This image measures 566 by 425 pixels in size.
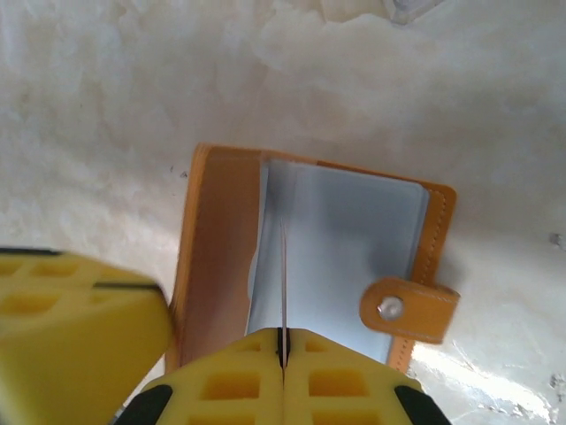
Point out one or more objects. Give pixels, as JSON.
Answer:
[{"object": "card holder", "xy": [221, 221]}]

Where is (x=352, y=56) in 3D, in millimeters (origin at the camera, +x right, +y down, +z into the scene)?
(30, -70, 152)

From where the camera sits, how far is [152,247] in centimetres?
21.9

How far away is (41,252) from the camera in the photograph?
9.9 cm

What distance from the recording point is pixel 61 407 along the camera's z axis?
6.8cm

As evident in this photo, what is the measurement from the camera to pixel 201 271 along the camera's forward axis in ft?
0.323

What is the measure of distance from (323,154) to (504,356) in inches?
4.47

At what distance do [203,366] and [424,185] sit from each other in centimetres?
11.4

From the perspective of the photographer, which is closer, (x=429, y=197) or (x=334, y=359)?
(x=334, y=359)

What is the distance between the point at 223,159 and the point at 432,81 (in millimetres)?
97

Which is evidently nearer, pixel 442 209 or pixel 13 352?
pixel 13 352

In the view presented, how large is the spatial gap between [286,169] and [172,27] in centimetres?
10.8

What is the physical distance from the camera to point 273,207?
17.1 centimetres

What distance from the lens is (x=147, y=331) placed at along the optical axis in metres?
0.086

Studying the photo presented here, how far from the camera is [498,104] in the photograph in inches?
5.14

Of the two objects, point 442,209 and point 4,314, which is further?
point 442,209

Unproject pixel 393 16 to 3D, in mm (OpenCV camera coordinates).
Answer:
(46, -83, 143)

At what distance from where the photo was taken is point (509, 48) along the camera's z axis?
0.127 m
